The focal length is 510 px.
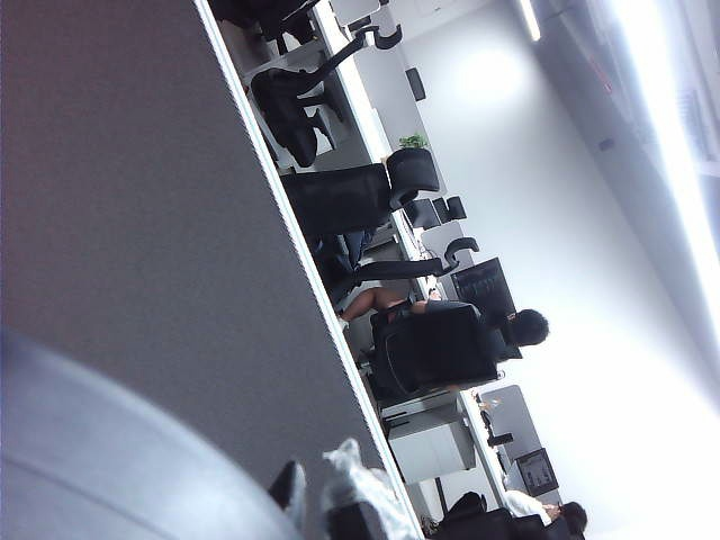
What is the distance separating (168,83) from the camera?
0.308 meters

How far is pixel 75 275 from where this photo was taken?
33.7 centimetres

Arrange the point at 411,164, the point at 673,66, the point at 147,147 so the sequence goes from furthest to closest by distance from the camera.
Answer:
the point at 673,66
the point at 411,164
the point at 147,147

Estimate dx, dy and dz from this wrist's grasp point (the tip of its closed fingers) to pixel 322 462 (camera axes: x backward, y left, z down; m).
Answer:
(-0.238, 0.020, 0.089)

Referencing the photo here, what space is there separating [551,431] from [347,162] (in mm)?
2581

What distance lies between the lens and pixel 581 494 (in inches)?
149.47

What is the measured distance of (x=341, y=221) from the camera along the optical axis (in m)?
1.504

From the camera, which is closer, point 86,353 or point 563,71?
point 86,353

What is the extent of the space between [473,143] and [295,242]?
4237 millimetres

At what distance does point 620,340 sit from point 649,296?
0.397 m

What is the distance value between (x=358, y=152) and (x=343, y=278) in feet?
2.925

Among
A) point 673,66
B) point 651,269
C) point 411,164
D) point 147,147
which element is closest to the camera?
point 147,147

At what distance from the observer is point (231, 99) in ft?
1.003

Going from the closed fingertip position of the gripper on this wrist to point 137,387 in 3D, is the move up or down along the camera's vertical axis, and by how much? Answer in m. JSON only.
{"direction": "down", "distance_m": 0.042}

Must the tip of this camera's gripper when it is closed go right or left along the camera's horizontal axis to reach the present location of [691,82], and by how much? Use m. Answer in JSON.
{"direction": "right", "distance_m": 1.950}

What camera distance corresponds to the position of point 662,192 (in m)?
3.958

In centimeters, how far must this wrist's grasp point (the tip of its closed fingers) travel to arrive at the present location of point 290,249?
22.8

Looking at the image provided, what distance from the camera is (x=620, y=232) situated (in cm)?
400.4

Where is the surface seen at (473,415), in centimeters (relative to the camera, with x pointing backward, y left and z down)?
(-370.5, -77.0, 106.4)

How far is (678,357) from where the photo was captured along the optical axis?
3795mm

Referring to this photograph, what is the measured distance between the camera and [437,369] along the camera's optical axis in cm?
293.0

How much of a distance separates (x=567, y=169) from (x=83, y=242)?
430.5 cm

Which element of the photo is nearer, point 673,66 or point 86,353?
point 86,353

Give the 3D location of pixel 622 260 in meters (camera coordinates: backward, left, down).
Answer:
(-3.970, -1.979, -0.062)

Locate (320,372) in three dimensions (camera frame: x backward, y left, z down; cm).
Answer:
(-32.4, 2.9, 6.6)

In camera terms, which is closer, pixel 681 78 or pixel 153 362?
pixel 153 362

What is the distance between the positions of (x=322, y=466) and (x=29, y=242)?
9.54 inches
